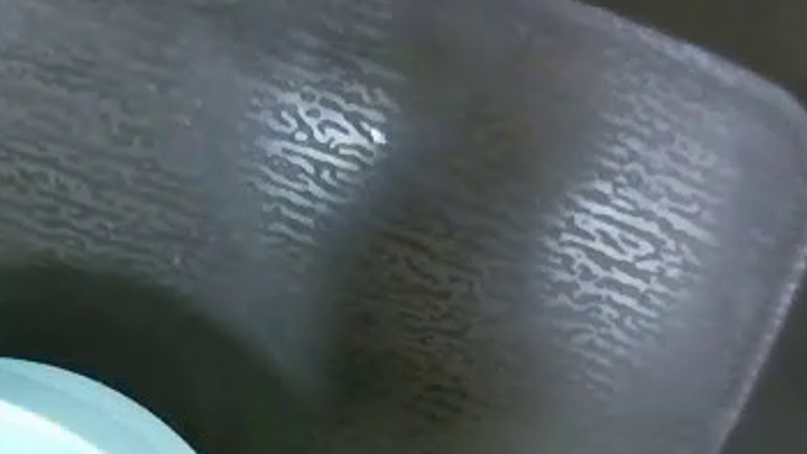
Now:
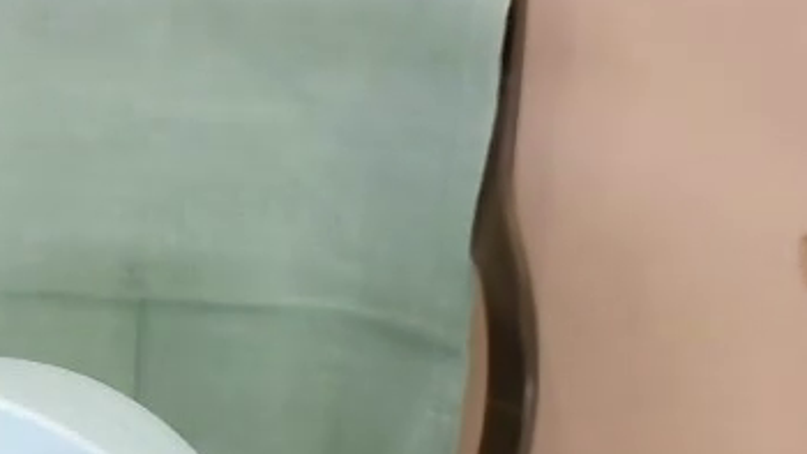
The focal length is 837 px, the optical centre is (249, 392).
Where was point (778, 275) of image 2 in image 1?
out of view
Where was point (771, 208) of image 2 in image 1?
out of view
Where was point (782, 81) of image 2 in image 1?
out of view
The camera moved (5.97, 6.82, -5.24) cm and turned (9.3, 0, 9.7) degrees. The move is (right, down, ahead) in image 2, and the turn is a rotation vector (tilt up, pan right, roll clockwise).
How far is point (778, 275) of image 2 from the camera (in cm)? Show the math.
Match in image 1: out of view, so can't triangulate
Depth ≈ 20.3 cm
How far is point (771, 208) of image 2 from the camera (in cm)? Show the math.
Match in image 1: out of view, so can't triangulate
Depth ≈ 19.9 cm
